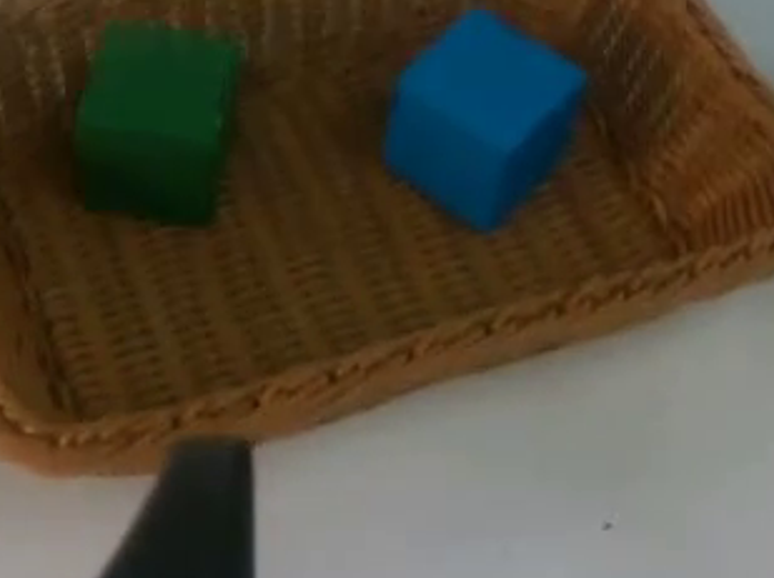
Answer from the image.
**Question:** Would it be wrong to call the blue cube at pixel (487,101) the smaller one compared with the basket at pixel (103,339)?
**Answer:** No.

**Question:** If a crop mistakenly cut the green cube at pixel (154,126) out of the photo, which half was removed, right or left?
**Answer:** Left.

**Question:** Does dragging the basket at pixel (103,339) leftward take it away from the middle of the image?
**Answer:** Yes.

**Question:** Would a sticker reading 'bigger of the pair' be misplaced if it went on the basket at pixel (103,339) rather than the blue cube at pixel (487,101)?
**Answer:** No.

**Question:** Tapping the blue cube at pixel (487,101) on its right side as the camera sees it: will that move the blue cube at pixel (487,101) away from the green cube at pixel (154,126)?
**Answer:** No.

